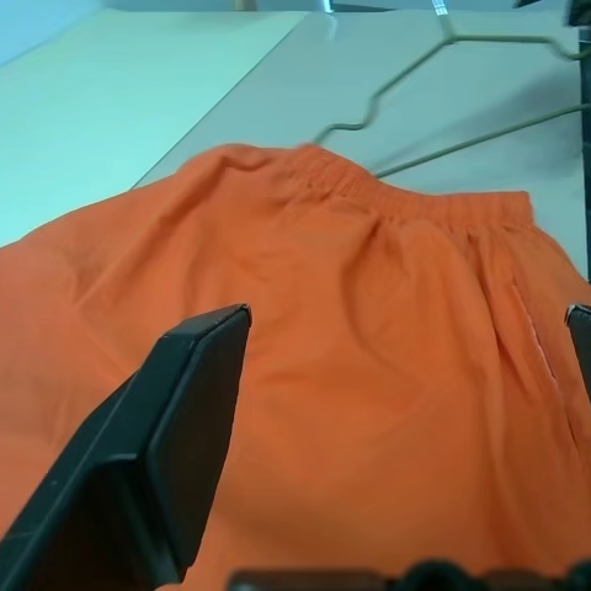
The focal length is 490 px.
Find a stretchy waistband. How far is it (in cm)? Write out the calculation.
Pixel: (320, 171)
Endpoints: (284, 165), (532, 221)
Size in pixels = sqrt((532 - 284)^2 + (221 - 165)^2) = 254 px
Actual size ≈ 19.5 cm
Depth = focal length * actual size / size in pixels = 490 * 19.5 / 254 = 37.6 cm
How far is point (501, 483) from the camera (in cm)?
22.3
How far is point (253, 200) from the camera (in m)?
0.374
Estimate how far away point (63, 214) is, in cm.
38.5
